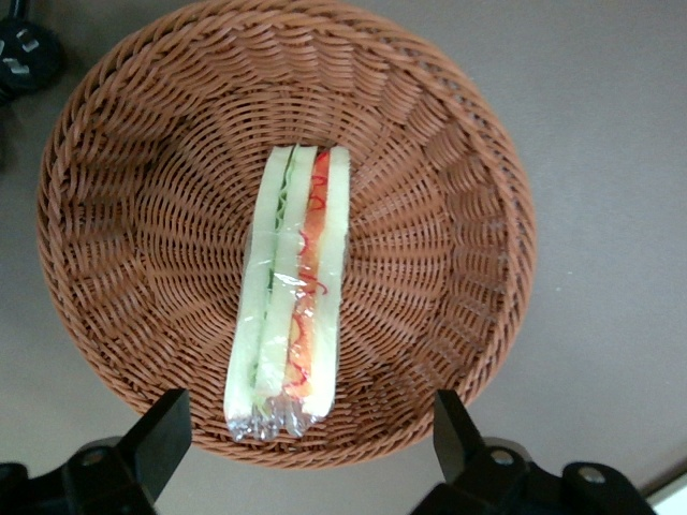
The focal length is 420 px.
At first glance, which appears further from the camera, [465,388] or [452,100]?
[465,388]

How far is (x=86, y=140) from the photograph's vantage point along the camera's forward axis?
0.753ft

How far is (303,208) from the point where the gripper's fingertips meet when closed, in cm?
10.3

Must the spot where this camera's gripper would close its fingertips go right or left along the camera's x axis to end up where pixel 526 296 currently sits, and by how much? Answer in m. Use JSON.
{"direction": "right", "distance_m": 0.117}

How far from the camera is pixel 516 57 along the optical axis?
0.829ft

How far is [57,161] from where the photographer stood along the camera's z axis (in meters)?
0.23

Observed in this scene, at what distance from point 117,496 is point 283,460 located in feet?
0.74

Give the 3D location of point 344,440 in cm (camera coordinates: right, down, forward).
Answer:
(-0.2, 12.5, 29.3)

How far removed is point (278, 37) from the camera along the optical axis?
0.21 meters

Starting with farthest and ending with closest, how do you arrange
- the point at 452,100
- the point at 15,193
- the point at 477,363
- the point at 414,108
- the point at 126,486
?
the point at 15,193 > the point at 477,363 > the point at 414,108 > the point at 452,100 > the point at 126,486

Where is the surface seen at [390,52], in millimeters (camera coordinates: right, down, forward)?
(21, -103, 203)

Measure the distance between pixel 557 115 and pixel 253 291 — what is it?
0.22 metres

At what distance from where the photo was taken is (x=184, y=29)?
0.20 m

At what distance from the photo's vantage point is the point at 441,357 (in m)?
0.29

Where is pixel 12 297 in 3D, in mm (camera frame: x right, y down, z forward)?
(-258, 27, 320)

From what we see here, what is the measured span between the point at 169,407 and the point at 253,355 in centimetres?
6.3

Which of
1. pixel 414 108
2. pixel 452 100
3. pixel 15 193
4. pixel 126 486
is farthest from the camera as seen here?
pixel 15 193

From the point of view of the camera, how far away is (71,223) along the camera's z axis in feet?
0.82

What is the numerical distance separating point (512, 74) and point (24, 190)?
13.28 inches

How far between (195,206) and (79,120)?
0.258 ft

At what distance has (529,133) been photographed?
267 mm

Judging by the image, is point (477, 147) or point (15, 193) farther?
point (15, 193)

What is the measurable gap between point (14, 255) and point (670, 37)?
0.46 meters

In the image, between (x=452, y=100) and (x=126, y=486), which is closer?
(x=126, y=486)

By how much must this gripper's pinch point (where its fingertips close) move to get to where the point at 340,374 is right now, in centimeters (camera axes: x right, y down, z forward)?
(0.8, 3.3, 15.5)

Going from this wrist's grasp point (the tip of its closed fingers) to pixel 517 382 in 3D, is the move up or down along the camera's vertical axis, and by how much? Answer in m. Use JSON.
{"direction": "down", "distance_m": 0.043}

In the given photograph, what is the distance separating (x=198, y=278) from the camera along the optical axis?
292 mm
